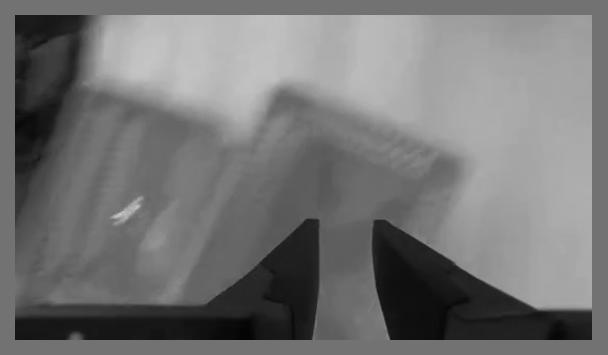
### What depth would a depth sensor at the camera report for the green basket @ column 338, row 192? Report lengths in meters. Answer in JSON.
{"answer_m": 0.23}

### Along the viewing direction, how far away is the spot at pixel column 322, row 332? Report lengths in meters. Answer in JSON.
{"answer_m": 0.22}

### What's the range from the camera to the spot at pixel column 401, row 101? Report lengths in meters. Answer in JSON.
{"answer_m": 0.22}

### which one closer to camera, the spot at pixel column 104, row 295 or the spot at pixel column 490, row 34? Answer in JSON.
{"answer": "spot at pixel column 490, row 34"}

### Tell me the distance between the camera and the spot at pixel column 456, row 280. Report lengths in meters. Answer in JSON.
{"answer_m": 0.06}

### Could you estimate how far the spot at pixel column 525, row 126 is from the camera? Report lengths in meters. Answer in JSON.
{"answer_m": 0.20}

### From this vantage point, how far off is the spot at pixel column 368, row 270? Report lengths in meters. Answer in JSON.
{"answer_m": 0.22}

